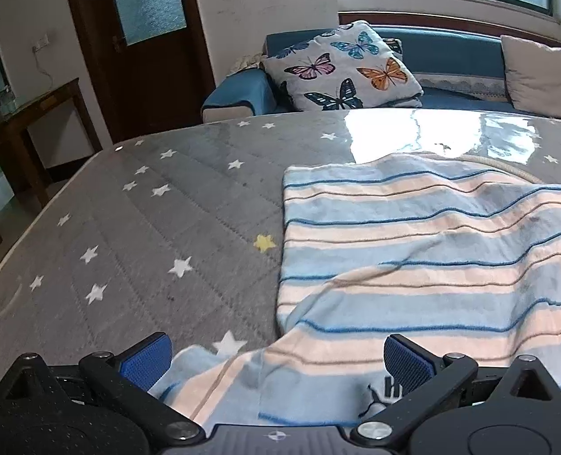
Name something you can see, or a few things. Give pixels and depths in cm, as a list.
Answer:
- striped shirt (445, 264): 23.7 cm
- grey star-print table (152, 233): 32.2 cm
- blue sofa (454, 60): 148.8 cm

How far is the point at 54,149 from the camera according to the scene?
7.069ft

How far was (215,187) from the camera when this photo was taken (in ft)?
1.224

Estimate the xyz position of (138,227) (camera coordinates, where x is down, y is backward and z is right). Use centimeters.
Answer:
(-0.2, -33.5, -15.4)

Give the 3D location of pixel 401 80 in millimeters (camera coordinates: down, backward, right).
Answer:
(-690, -1347, 555)

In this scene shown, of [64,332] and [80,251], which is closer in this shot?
[64,332]

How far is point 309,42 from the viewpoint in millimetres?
1439

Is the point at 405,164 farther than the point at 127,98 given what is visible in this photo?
No

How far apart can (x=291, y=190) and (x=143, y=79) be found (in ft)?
7.073

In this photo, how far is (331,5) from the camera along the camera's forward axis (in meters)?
1.556

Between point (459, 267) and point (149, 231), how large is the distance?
29.5cm

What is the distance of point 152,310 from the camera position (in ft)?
0.789

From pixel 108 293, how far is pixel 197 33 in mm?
1897

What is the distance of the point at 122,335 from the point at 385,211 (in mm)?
253

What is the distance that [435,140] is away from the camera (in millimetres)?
406

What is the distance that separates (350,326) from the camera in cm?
20.3

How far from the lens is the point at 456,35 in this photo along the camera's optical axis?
4.653 feet

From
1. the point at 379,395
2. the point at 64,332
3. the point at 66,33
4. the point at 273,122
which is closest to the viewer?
the point at 379,395
